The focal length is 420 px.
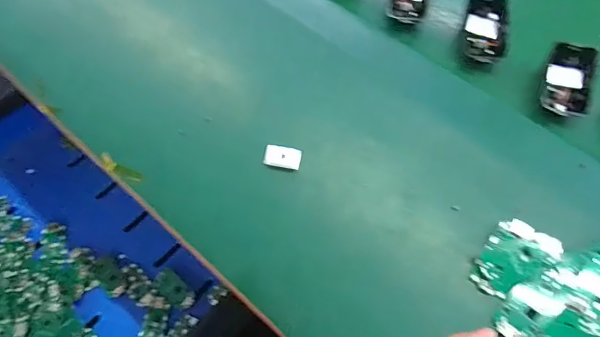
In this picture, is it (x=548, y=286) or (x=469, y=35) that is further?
(x=469, y=35)

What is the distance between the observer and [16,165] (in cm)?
65.0

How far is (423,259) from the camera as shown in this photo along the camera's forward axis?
0.35 meters

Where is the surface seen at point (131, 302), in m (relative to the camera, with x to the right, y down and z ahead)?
(-0.224, 0.179, 0.557)

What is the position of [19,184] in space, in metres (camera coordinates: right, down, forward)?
(-0.429, 0.024, 0.638)

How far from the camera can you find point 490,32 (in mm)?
432

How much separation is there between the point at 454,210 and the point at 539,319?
102 millimetres

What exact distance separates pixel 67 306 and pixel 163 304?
0.419 feet

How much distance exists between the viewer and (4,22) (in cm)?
45.7

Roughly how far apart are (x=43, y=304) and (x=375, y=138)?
1.575 ft

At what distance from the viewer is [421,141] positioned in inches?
15.85

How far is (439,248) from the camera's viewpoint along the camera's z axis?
351 millimetres

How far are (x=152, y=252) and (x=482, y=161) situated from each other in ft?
1.44

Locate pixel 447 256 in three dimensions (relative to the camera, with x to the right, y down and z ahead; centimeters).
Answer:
(12.3, 7.3, 34.7)

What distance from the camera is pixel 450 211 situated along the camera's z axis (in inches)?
14.24

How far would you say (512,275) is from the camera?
0.34m

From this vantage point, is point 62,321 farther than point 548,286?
Yes

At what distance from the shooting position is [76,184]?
634 millimetres

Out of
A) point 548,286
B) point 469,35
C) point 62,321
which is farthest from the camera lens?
point 62,321

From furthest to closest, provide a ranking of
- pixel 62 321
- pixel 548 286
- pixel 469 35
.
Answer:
pixel 62 321
pixel 469 35
pixel 548 286

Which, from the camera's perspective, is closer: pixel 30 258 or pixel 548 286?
pixel 548 286

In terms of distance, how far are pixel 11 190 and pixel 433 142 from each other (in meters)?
0.62

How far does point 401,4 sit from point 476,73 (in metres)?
0.11
